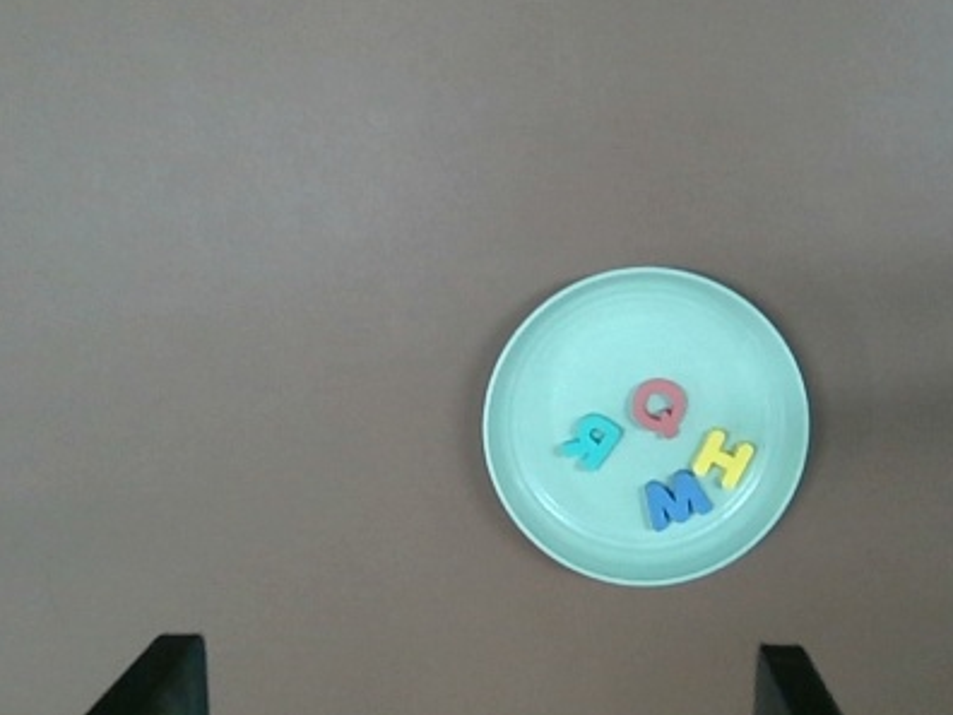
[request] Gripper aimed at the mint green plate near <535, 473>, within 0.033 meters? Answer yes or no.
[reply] No
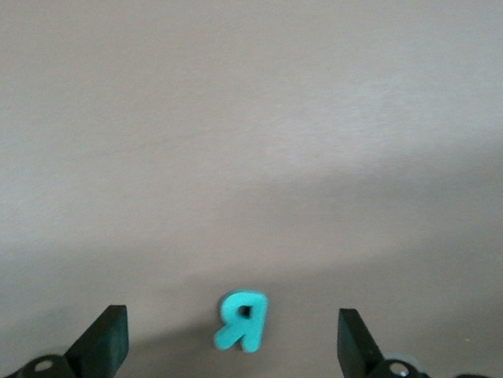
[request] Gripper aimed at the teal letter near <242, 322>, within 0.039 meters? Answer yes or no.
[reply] Yes
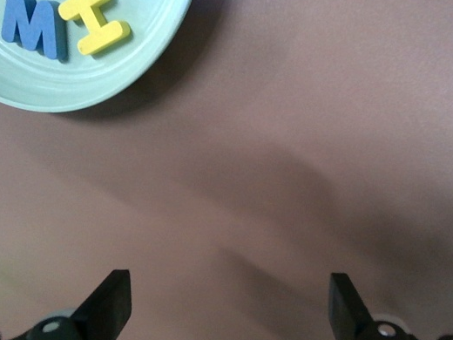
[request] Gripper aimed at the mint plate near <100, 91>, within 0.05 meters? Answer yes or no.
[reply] No
